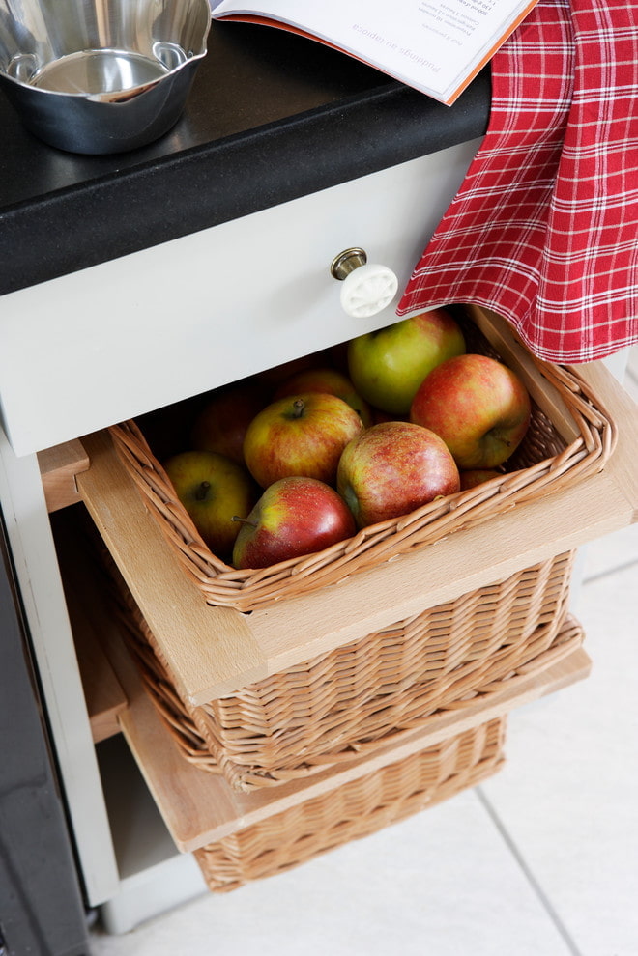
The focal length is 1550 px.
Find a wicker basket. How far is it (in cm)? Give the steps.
Pixel: (392, 534)
Edge pixels: (172, 549), (613, 441)
Apparent size = sqrt((613 - 172)^2 + (549 - 441)^2) = 454 px
True size: about 28.9 cm
Distance = focal length * true size / apparent size = 1550 * 28.9 / 454 = 98.7 cm
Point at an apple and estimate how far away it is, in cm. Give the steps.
Pixel: (394, 471)
Edge pixels: (337, 490), (449, 454)
Apparent size = sqrt((449 - 337)^2 + (490 - 454)^2) = 118 px
True size: about 7.7 cm
Distance = focal length * true size / apparent size = 1550 * 7.7 / 118 = 101.1 cm
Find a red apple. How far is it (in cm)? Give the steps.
Pixel: (474, 409)
Edge pixels: (429, 374), (518, 444)
Apparent size = sqrt((518 - 429)^2 + (444 - 374)^2) = 113 px
True size: about 7.8 cm
Distance = focal length * true size / apparent size = 1550 * 7.8 / 113 = 107.0 cm
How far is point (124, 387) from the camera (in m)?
0.968
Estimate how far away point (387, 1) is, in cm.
93.3
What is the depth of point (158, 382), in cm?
97.9
